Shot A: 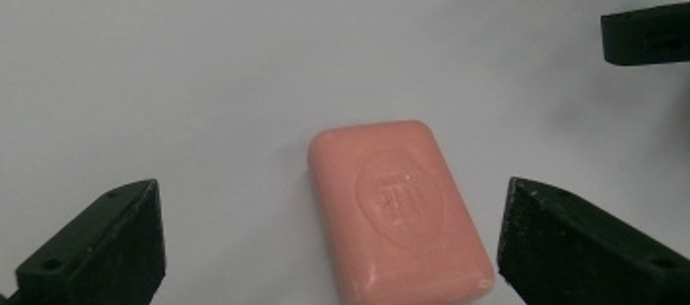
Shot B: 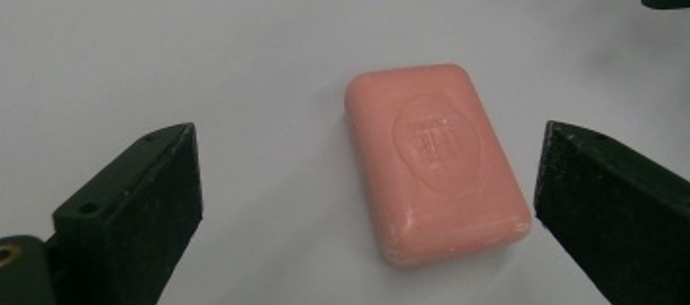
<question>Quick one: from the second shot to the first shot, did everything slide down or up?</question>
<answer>down</answer>
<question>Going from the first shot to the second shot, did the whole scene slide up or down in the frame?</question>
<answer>up</answer>
